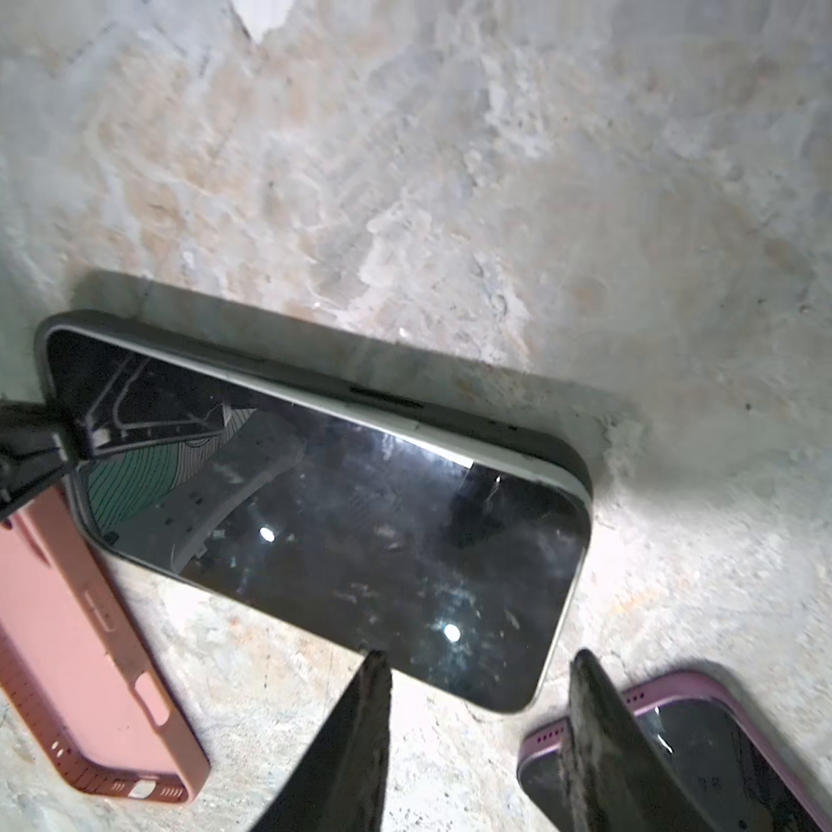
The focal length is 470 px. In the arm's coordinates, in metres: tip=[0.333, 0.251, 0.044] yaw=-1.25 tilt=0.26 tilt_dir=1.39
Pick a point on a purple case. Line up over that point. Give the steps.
Purple case: at (677, 686)
Going straight down, the gripper lands at: (494, 587)
Gap right in the image ~ 0.049 m
Gap up in the image ~ -0.030 m
Image right, in the arm's axes = (cos(yaw), sin(yaw)) = (cos(-1.25), sin(-1.25)) = (0.315, -0.949)
Image up, in the arm's axes = (-sin(yaw), cos(yaw)) = (0.949, 0.315)
Move = gap right * image right + gap up * image up = 0.049 * (0.315, -0.949) + (-0.030) * (0.949, 0.315) = (-0.013, -0.056) m
Goal = tip + move = (0.333, 0.251) + (-0.013, -0.056) = (0.320, 0.195) m
Length of the move = sqrt((-0.013)**2 + (-0.056)**2) = 0.057 m
Lined up before moving (within 0.02 m)? 0.057 >= 0.02, so no
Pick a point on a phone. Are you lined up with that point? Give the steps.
Phone: at (386, 518)
Going straight down, the gripper lands at: (494, 587)
Gap right in the image ~ -0.028 m
Gap up in the image ~ 0.015 m
Image right, in the arm's axes = (cos(yaw), sin(yaw)) = (cos(-1.25), sin(-1.25)) = (0.315, -0.949)
Image up, in the arm's axes = (-sin(yaw), cos(yaw)) = (0.949, 0.315)
Move = gap right * image right + gap up * image up = -0.028 * (0.315, -0.949) + 0.015 * (0.949, 0.315) = (0.005, 0.031) m
Goal = tip + move = (0.333, 0.251) + (0.005, 0.031) = (0.338, 0.282) m
Length of the move = sqrt(0.005**2 + 0.031**2) = 0.031 m
Lined up (within 0.02 m)? 0.031 >= 0.02, so no
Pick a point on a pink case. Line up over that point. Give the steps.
Pink case: at (26, 591)
Going straight down, the gripper lands at: (494, 587)
Gap right in the image ~ -0.183 m
Gap up in the image ~ -0.043 m
Image right, in the arm's axes = (cos(yaw), sin(yaw)) = (cos(-1.25), sin(-1.25)) = (0.315, -0.949)
Image up, in the arm's axes = (-sin(yaw), cos(yaw)) = (0.949, 0.315)
Move = gap right * image right + gap up * image up = -0.183 * (0.315, -0.949) + (-0.043) * (0.949, 0.315) = (-0.098, 0.160) m
Goal = tip + move = (0.333, 0.251) + (-0.098, 0.160) = (0.235, 0.411) m
Length of the move = sqrt((-0.098)**2 + 0.160**2) = 0.188 m
Lined up before moving (within 0.02 m)? 0.188 >= 0.02, so no
